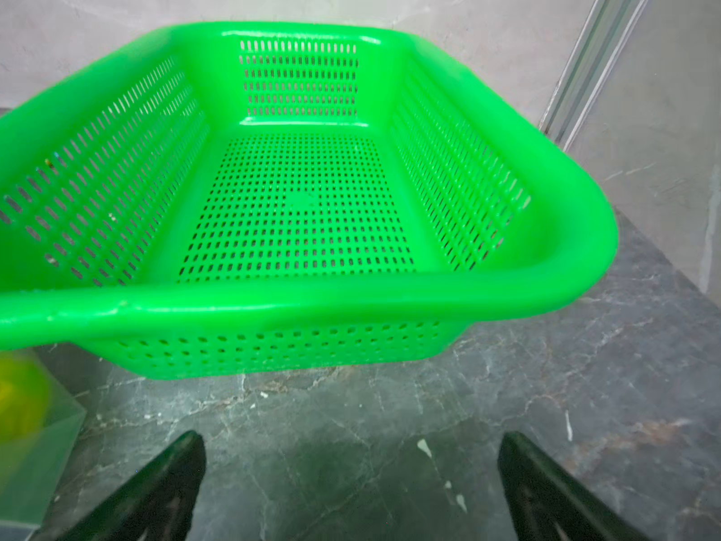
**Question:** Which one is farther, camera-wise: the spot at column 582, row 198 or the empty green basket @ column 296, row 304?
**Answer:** The spot at column 582, row 198.

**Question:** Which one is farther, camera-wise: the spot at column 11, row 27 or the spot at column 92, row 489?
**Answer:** The spot at column 11, row 27.

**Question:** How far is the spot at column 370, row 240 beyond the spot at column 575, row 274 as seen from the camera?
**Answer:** 13.3 cm.

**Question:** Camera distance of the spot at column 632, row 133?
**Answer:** 37.0 cm.

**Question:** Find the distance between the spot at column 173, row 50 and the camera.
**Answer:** 26.5 cm.

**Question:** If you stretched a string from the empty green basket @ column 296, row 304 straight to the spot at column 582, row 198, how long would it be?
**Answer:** 12.1 cm.

